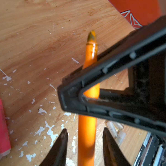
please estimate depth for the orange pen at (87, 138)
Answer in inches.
3.3 inches
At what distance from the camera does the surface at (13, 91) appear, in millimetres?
211 millimetres
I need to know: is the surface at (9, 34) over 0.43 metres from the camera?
no
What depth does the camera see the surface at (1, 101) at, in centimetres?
19.4 centimetres
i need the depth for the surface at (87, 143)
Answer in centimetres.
8.4 centimetres
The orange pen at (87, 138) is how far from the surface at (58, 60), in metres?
0.229 metres
